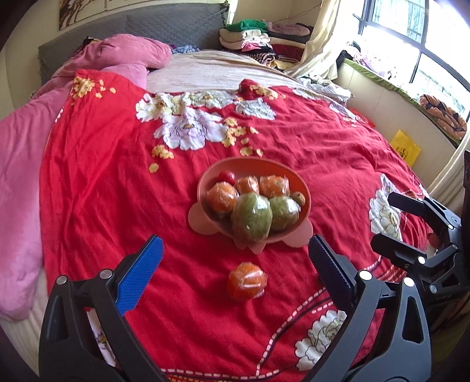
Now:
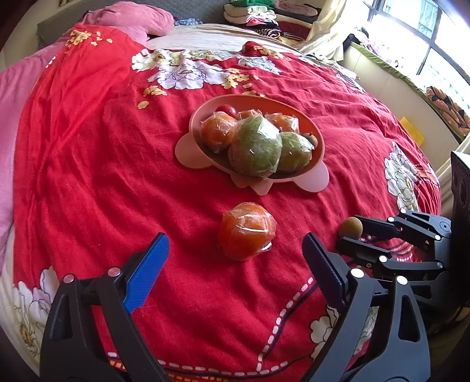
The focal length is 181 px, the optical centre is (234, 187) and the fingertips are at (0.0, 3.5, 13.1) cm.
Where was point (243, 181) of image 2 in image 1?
[243, 244]
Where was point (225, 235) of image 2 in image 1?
[231, 288]
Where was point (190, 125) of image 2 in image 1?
[198, 194]
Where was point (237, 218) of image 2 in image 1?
[239, 279]
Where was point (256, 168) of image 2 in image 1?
[252, 237]
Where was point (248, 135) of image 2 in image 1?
[245, 214]
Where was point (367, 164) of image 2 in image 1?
[351, 210]
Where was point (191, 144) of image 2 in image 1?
[201, 214]
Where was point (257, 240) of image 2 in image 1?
[253, 290]
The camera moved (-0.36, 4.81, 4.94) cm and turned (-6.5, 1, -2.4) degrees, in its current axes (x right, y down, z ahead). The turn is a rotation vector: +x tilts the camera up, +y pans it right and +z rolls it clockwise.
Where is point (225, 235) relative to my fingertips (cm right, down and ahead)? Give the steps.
Match in image 1: (231, 288)
Lens distortion: too large to triangulate
Depth ≈ 11.8 cm
Right of the camera = (x - centre x) * depth / focal length = (225 - 234) * 11.8 / 181 = -0.6 cm
Down from the camera = (y - centre y) * depth / focal length = (235 - 187) * 11.8 / 181 = 3.1 cm
Offset = (right, down, depth) - fingertips = (-0.6, 3.1, 11.8) - (0.0, 3.5, 13.1) = (-0.6, -0.4, -1.3) cm
If I closed now, would that point be between the fingertips? yes
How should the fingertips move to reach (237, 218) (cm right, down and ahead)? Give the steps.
Match in image 1: (239, 279)
Lens distortion: too large to triangulate
Depth ≈ 11.5 cm
Right of the camera = (x - centre x) * depth / focal length = (237 - 234) * 11.5 / 181 = 0.2 cm
Down from the camera = (y - centre y) * depth / focal length = (218 - 187) * 11.5 / 181 = 2.0 cm
Offset = (right, down, depth) - fingertips = (0.2, 2.0, 11.5) - (0.0, 3.5, 13.1) = (0.2, -1.5, -1.6) cm
If I closed now, would that point be between the fingertips? no
